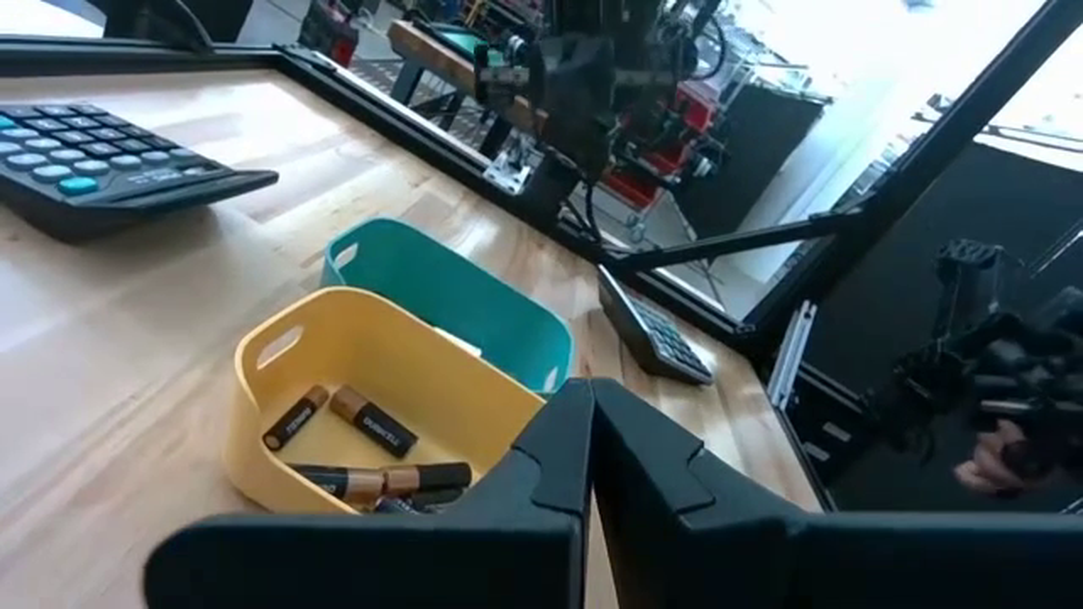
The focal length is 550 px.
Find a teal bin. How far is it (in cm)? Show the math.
Pixel: (384, 259)
Opposite edges: (335, 240), (573, 359)
Size in pixels = √((573 − 335)² + (359 − 240)²) = 266 px
Actual size ≈ 16.3 cm
Distance = focal length × actual size / size in pixels = 550 × 16.3 / 266 = 33.7 cm
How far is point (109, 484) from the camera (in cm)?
20.3
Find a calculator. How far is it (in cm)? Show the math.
Pixel: (664, 354)
Opposite edges: (599, 268), (685, 382)
Size in pixels = √((685 − 599)² + (382 − 268)²) = 143 px
Actual size ≈ 15.1 cm
Distance = focal length × actual size / size in pixels = 550 × 15.1 / 143 = 58.1 cm
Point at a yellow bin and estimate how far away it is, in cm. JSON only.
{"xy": [344, 339], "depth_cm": 29.2}
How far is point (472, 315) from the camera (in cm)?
38.4
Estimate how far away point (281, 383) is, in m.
0.269
